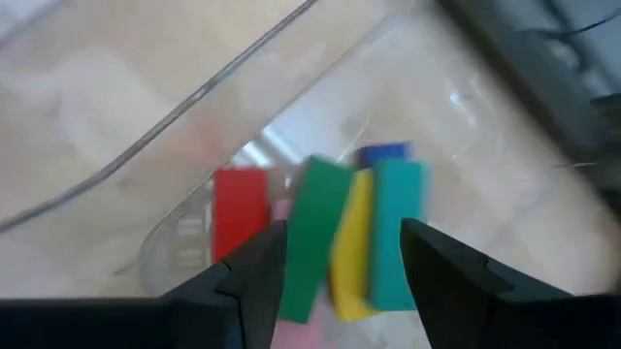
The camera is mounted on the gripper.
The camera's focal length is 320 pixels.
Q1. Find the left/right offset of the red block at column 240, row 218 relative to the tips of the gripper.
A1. Left 4.5 cm.

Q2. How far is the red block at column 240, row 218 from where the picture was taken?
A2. 14.7 cm.

